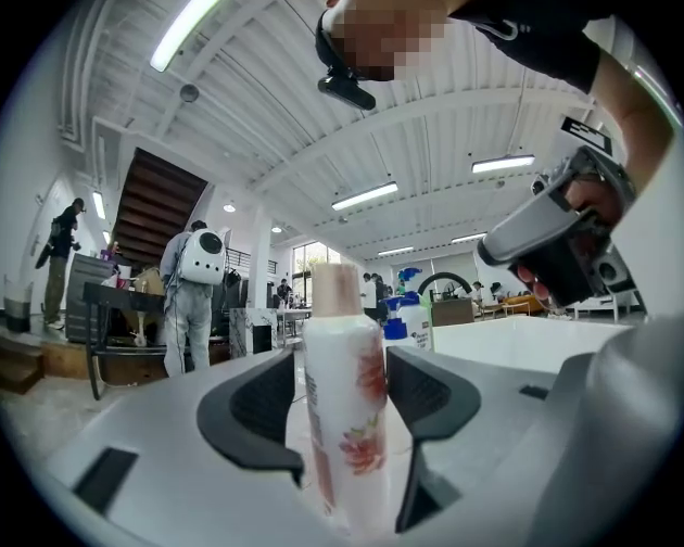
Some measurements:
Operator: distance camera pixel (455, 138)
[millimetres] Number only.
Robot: 1626
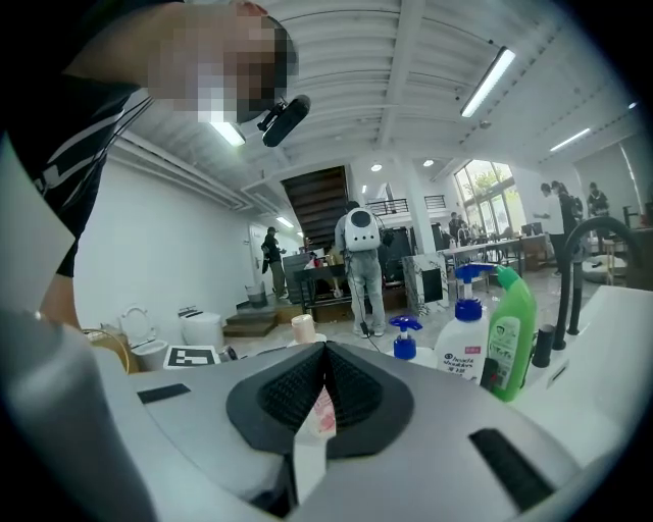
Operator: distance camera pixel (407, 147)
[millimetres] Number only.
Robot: 2138
